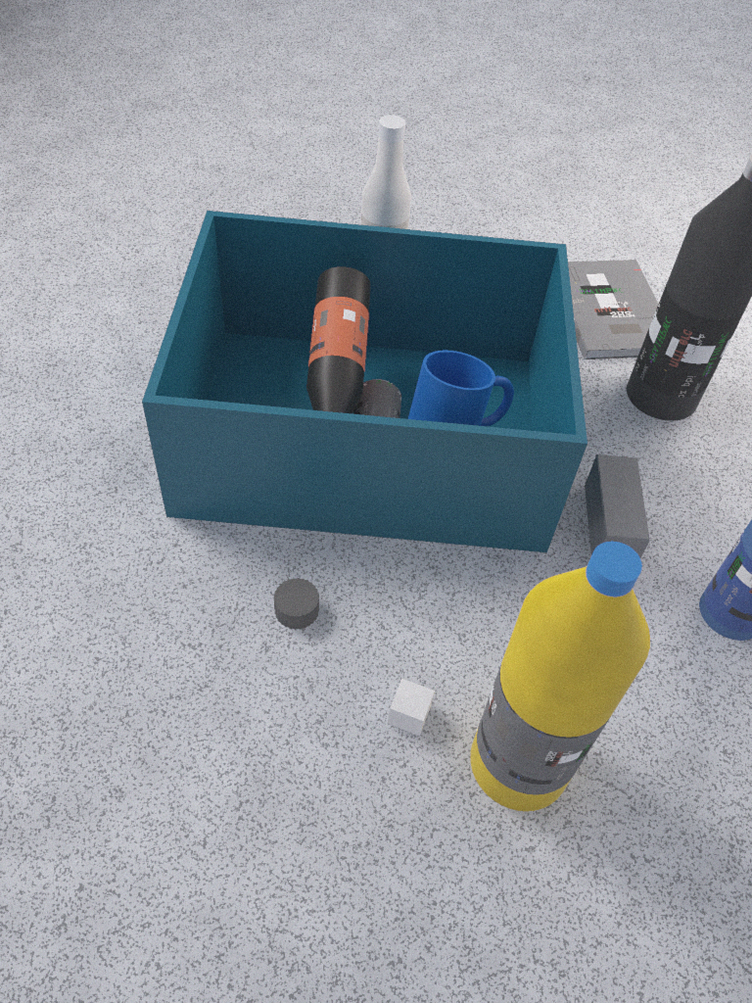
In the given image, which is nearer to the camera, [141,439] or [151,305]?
[141,439]

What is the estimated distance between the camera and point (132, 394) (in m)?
1.017

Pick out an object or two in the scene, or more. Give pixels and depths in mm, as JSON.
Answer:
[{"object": "block", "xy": [616, 503], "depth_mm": 885}, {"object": "bottle", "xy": [339, 340], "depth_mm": 912}]

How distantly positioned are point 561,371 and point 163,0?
4.258ft

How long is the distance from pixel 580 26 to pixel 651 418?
1070 millimetres

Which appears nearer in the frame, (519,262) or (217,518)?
(217,518)

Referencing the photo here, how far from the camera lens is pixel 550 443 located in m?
0.780

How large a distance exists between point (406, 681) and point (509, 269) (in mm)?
488

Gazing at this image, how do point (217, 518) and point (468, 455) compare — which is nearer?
point (468, 455)

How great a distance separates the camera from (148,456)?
959mm

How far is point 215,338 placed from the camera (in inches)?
40.66

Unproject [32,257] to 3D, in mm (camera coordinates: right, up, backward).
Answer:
(-459, 327, -1164)

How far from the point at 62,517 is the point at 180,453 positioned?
6.68 inches

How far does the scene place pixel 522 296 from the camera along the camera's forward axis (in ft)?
3.319

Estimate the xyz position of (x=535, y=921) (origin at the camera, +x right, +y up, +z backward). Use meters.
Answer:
(0.126, -0.331, -0.686)

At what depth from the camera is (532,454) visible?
0.794 m

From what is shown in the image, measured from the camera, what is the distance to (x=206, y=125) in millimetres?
1397

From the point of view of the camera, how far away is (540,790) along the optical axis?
70.1 cm
